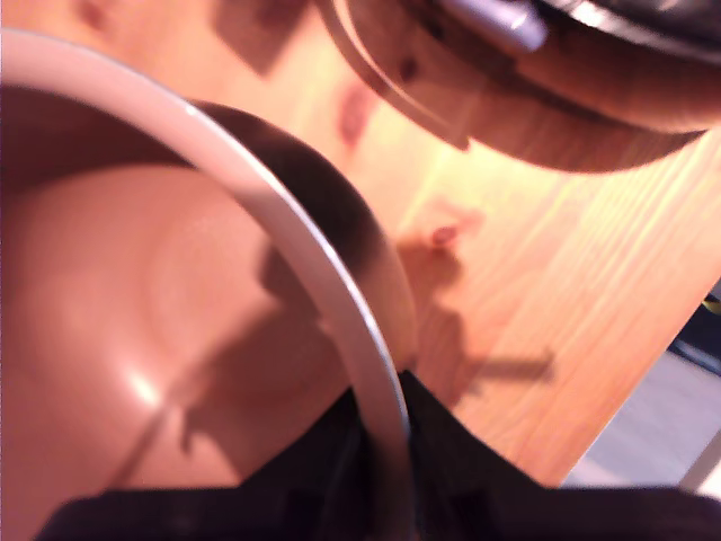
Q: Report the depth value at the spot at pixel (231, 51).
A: 0.337 metres.
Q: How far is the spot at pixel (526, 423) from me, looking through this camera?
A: 0.349 metres.
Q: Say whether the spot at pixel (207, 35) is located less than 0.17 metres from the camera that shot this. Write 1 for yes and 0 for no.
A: 0
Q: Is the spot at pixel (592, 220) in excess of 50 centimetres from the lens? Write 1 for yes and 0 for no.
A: 0
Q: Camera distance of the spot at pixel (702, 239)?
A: 0.306 metres.
